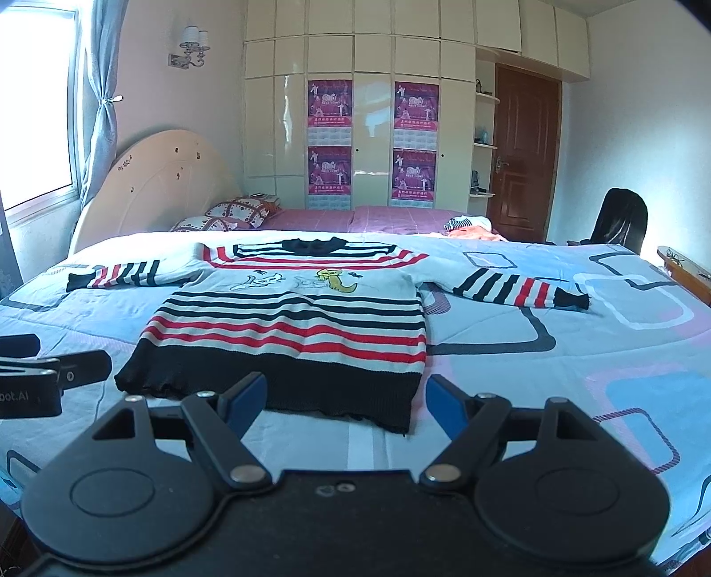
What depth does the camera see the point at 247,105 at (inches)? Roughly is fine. Looks like 96 in.
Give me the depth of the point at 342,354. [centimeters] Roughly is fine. Somewhere near 40 cm.
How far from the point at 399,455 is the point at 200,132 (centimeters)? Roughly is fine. Roughly 233 cm.
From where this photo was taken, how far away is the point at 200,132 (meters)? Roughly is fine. 1.88 m from the camera.
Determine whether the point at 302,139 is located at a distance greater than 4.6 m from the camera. No
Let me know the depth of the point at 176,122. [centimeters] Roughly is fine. Looks like 159 cm.
